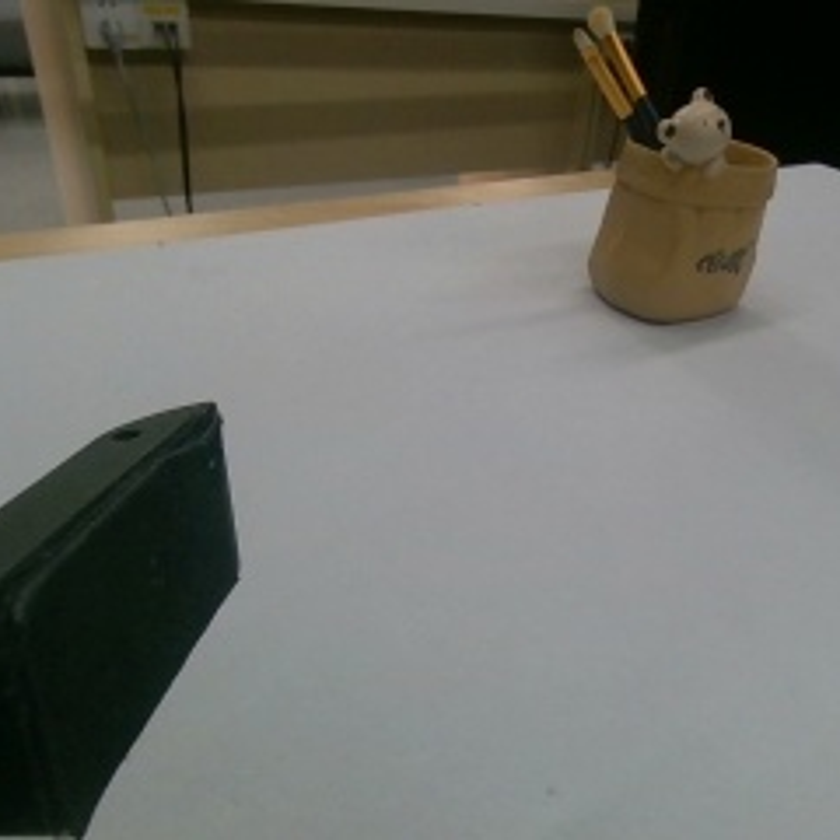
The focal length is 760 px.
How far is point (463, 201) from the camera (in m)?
0.58
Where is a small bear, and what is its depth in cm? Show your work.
Pixel: (694, 134)
Edges: (694, 92), (694, 166)
Size in pixels = 166 − 92 = 74 px
Physical size ≈ 3.4 cm
Distance = focal length × physical size ÷ size in pixels = 760 × 3.4 ÷ 74 = 34.9 cm
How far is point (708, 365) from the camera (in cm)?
34.5
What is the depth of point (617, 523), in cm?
24.4
